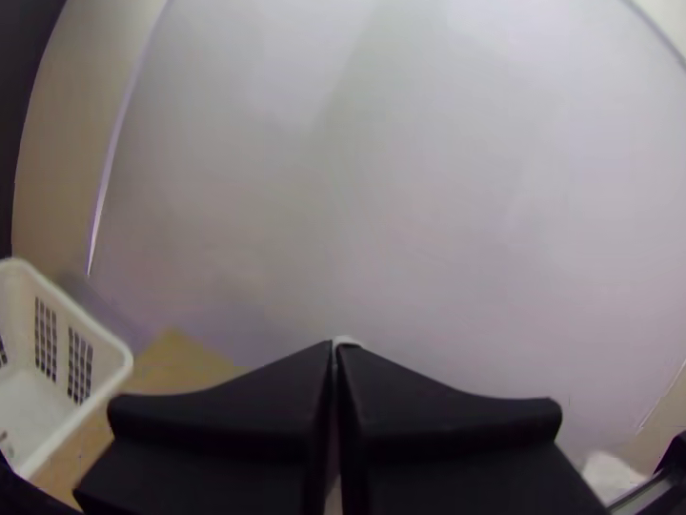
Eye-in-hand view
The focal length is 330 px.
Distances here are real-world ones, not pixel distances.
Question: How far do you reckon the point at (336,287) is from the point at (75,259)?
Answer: 78.0 cm

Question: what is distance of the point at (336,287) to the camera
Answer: 66.8 cm

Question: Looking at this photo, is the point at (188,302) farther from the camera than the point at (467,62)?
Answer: yes

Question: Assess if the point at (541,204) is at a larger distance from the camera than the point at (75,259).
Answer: no

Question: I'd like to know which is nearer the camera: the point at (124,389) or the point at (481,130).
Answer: the point at (124,389)

